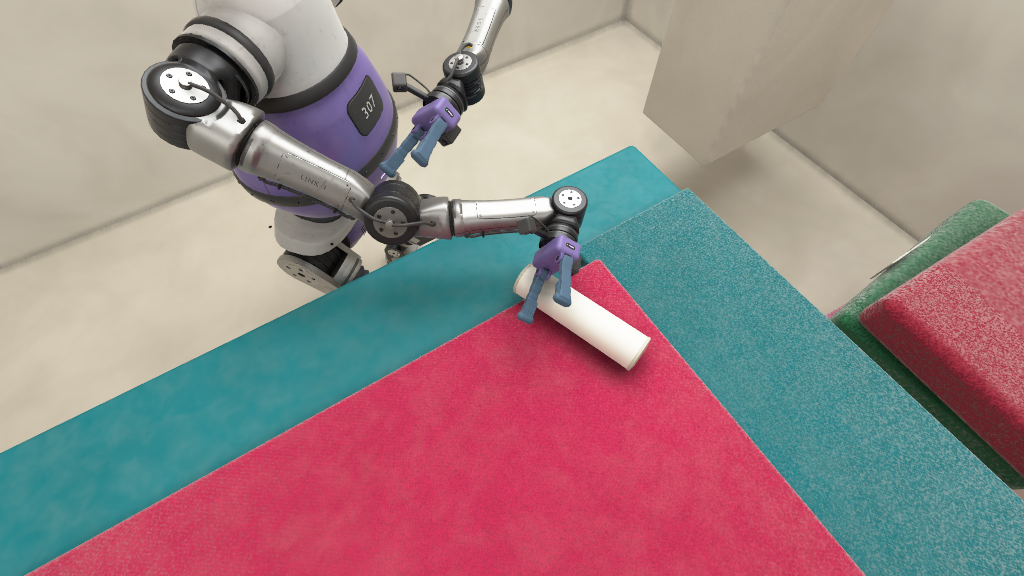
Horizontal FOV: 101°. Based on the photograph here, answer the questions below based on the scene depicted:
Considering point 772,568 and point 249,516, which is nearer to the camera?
point 772,568

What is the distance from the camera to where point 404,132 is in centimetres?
218.3

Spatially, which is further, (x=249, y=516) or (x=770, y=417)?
(x=770, y=417)

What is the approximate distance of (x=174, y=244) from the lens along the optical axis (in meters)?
1.879

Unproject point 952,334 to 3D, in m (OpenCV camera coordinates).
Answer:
(0.962, 0.102, 0.922)

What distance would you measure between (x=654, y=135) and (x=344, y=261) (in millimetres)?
1654

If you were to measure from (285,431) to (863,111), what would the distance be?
7.563ft

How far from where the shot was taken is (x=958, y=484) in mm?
689

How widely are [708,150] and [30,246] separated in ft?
9.247

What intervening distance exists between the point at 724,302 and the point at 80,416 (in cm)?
126.8

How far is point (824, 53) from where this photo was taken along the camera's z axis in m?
1.347

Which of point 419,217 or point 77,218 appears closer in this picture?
point 419,217

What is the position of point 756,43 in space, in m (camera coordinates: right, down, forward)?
(0.666, -0.666, 1.150)

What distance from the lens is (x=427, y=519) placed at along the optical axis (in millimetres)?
680

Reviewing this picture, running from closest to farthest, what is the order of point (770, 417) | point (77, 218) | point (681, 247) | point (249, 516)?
point (249, 516) → point (770, 417) → point (681, 247) → point (77, 218)

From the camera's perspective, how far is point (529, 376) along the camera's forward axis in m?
0.789

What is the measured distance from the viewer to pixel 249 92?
68.2 cm

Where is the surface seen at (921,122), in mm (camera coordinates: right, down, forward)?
(1534, -620, 1581)

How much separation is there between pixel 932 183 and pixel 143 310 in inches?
125.19

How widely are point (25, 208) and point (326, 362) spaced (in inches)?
74.79

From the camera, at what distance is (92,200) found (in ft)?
5.989

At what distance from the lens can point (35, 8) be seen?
132.8 centimetres

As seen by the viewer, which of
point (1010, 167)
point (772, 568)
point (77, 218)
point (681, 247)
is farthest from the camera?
point (77, 218)
